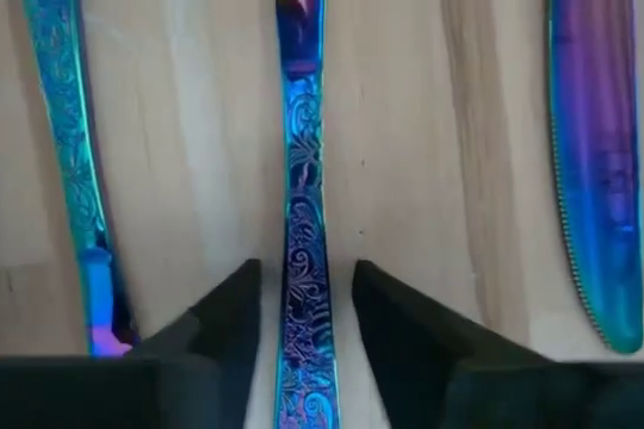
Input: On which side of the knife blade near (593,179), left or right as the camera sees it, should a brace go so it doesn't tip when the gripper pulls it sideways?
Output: left
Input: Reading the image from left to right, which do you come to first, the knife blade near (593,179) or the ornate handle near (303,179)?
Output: the ornate handle
